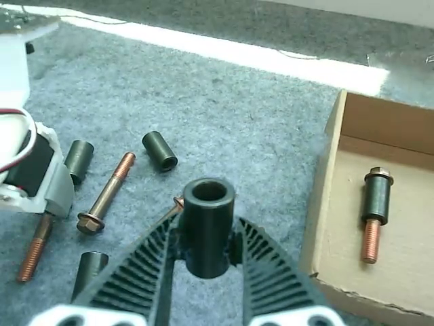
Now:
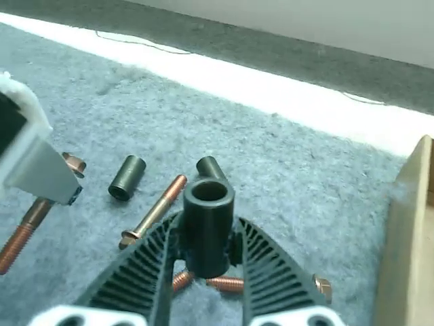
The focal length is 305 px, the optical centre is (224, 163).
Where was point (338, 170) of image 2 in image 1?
[274, 129]
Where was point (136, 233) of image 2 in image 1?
[92, 214]
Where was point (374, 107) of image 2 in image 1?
[307, 62]
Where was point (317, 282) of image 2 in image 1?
hidden
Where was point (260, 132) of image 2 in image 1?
[202, 100]
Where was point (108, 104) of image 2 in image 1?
[47, 88]
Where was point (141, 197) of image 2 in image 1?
[93, 179]
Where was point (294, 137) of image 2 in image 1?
[234, 101]
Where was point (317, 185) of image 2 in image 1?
[255, 144]
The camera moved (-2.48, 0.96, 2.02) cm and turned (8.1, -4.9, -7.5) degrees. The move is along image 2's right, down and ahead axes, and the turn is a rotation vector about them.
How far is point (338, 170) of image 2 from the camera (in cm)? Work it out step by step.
In image 1: (274, 129)
Lens distortion: small
Without the rotation = (274, 129) rotated by (-8.1, 4.9, 7.5) degrees = (302, 181)
Disparity in x = 302 - 338 = -36 px
Pixels from centre = 302 - 224 = 78 px
Depth = (focal length × move right - pixels from centre × move ahead) / disparity = (305 × (-2.48) - 78 × 2.02) / (-36) = (-756.4 - 157.56) / (-36) = -913.96 / (-36) = 25.4 cm
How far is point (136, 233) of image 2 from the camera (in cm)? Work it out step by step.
In image 1: (92, 214)
Lens distortion: small
Without the rotation = (92, 214) rotated by (-8.1, 4.9, 7.5) degrees = (110, 241)
Disparity in x = 110 - 136 = -26 px
Pixels from centre = 110 - 224 = -114 px
Depth = (focal length × move right - pixels from centre × move ahead) / disparity = (305 × (-2.48) - (-114) × 2.02) / (-26) = (-756.4 - (-230.28)) / (-26) = -526.12 / (-26) = 20.2 cm
